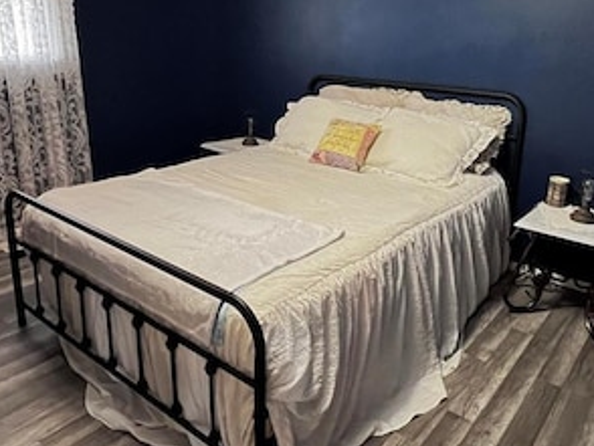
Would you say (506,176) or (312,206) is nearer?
(312,206)

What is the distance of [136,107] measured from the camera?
401 cm

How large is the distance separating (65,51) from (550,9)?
9.85 ft

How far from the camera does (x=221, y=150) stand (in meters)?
3.85

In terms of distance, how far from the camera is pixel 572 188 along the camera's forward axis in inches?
108

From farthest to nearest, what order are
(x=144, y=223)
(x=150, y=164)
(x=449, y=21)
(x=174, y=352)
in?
(x=150, y=164)
(x=449, y=21)
(x=144, y=223)
(x=174, y=352)

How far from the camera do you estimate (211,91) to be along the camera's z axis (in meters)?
4.49

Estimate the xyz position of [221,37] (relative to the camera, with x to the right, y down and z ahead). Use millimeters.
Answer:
(-645, -1644, 4360)

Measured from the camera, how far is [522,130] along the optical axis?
9.27 ft

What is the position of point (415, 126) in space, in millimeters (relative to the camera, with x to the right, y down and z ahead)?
(677, -563, 2813)

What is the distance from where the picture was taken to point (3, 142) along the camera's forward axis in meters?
3.27

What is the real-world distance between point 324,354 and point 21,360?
1.49m

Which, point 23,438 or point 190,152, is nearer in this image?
point 23,438

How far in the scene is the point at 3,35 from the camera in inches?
122

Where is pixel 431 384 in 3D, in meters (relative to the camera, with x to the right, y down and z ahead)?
(0.56, 0.64, 2.18)

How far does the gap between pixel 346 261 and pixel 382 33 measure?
210 cm

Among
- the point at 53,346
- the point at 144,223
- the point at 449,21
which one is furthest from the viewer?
the point at 449,21

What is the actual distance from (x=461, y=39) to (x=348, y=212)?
4.90 feet

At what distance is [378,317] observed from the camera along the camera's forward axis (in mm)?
1889

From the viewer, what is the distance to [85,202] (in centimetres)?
235

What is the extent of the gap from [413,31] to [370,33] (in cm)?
33

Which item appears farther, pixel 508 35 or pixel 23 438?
pixel 508 35

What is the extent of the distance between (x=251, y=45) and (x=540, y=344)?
311 cm
